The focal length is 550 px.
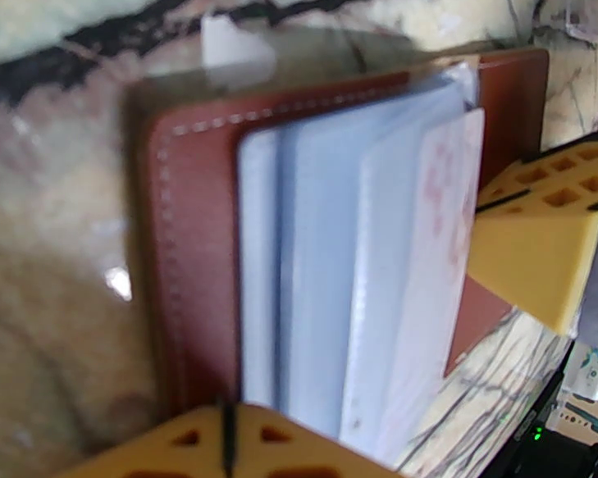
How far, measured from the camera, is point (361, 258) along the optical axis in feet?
0.316

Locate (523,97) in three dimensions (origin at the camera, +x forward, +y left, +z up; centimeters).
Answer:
(16.2, -7.4, 4.3)

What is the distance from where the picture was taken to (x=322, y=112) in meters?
0.088

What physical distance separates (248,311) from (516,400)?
12.32 inches

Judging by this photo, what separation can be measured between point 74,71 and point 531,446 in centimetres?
43.2

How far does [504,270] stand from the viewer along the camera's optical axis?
0.142 metres

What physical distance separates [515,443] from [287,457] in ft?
1.225

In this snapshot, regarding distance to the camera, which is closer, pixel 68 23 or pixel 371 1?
pixel 68 23

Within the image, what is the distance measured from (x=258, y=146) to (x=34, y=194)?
0.032 meters

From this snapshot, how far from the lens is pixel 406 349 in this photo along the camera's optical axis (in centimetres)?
12.1

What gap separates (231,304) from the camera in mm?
87

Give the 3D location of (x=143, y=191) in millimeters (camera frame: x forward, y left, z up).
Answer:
(72, 21, 6)

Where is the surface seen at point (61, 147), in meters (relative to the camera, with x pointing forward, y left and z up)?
(0.063, 0.029, 0.011)

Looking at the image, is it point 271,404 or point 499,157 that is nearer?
point 271,404

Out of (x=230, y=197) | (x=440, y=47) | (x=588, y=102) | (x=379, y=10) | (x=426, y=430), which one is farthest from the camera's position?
(x=588, y=102)

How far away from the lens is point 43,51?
0.057m

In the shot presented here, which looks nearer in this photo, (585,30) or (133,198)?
(133,198)

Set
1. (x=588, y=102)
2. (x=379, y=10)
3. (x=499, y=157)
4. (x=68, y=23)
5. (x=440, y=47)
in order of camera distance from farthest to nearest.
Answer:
(x=588, y=102)
(x=499, y=157)
(x=440, y=47)
(x=379, y=10)
(x=68, y=23)

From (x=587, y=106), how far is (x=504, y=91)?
0.165m

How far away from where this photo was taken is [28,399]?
0.229 feet

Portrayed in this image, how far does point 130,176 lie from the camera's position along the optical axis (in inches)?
2.83

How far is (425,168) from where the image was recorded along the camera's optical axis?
0.104 metres

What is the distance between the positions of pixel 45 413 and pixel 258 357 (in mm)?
37
